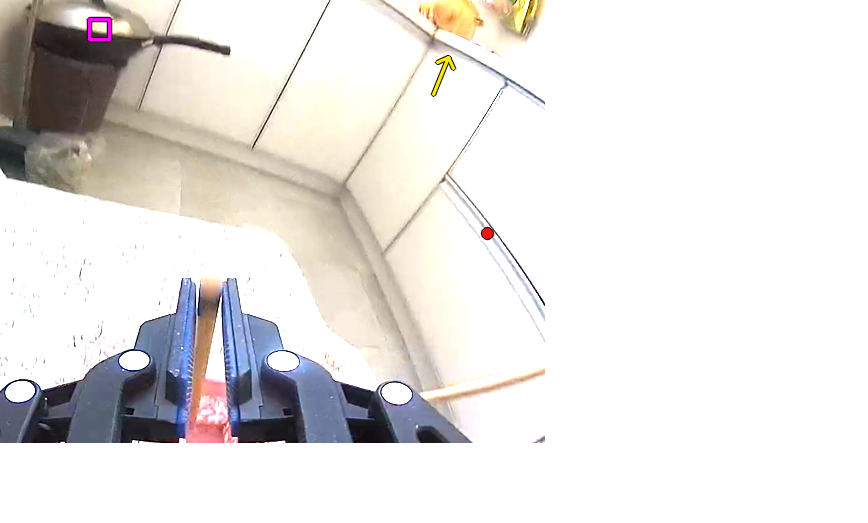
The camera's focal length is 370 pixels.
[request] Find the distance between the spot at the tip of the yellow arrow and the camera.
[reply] 102.1 cm
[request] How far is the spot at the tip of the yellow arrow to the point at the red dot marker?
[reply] 59.8 cm
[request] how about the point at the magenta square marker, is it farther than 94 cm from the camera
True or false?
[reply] false
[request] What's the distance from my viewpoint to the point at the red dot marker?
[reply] 80.6 cm
